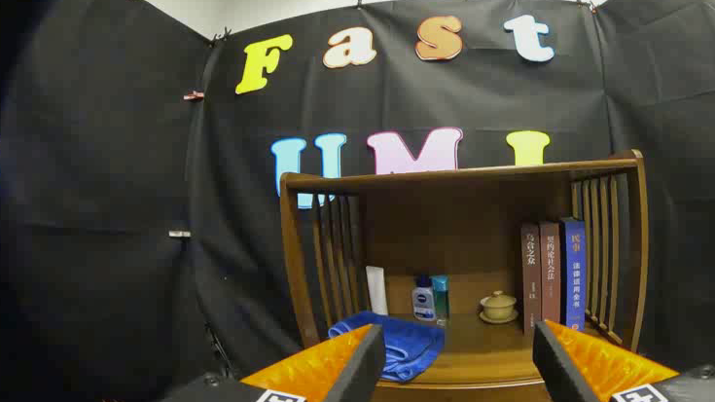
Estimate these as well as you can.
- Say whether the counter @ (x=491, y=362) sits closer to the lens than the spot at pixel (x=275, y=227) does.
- Yes.
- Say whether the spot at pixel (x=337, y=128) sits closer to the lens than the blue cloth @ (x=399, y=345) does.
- No.
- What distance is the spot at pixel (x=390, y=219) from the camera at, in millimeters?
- 800 millimeters.
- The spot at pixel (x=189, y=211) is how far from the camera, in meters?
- 1.34 meters.
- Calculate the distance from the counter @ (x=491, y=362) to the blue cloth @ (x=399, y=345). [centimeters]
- 17 centimeters.
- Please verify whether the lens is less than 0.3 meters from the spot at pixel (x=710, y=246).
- No.
